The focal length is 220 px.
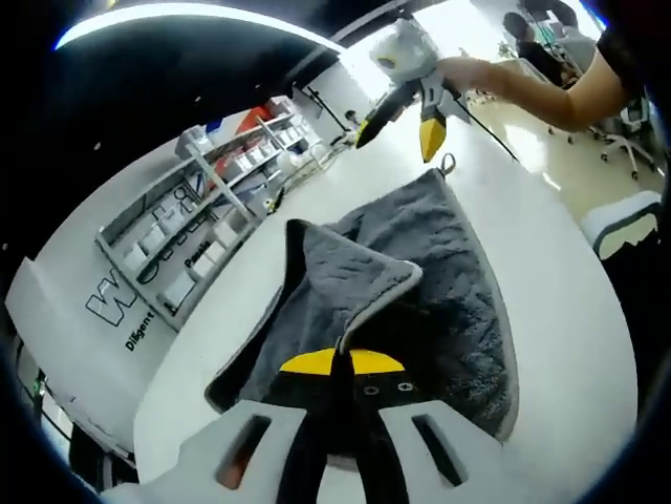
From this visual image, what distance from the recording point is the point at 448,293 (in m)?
0.163

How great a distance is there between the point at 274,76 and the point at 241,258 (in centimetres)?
469.6

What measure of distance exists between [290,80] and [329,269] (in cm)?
595.4

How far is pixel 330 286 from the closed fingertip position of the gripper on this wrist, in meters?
0.106

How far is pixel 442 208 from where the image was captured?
238 millimetres

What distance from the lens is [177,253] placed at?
2178mm

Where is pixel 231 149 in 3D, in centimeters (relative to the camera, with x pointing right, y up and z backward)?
(-179.5, 168.8, -306.5)

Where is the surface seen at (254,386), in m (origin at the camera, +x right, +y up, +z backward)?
(-0.099, -0.155, -0.209)

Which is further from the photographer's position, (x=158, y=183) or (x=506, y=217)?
(x=158, y=183)

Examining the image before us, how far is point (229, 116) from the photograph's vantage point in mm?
3404

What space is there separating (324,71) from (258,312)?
6.457 metres

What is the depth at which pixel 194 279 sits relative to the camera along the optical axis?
2.060 metres

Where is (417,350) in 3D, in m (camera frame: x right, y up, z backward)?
(0.055, -0.069, -0.141)

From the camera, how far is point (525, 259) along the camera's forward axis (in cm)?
13.6

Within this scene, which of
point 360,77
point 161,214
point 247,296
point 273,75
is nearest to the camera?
point 247,296

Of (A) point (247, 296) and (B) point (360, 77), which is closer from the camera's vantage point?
(A) point (247, 296)

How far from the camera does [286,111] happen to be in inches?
167.10

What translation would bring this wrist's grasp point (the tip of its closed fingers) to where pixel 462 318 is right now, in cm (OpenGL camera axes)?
(9.1, 0.3, -1.4)

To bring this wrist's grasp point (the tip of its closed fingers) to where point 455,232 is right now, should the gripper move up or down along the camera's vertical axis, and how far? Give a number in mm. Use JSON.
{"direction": "up", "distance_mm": 71}

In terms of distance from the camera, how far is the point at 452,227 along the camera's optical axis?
21.2 centimetres

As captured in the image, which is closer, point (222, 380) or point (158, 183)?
point (222, 380)

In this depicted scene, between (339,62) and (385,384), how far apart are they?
6.557 metres

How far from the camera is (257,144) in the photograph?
11.980 ft

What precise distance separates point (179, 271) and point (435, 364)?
2.823 m

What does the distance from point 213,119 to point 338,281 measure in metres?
4.340

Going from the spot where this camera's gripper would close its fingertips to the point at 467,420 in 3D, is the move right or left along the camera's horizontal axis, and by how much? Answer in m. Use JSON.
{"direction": "right", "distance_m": 0.044}

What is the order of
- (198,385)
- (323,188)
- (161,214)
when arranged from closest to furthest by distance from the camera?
(198,385), (323,188), (161,214)
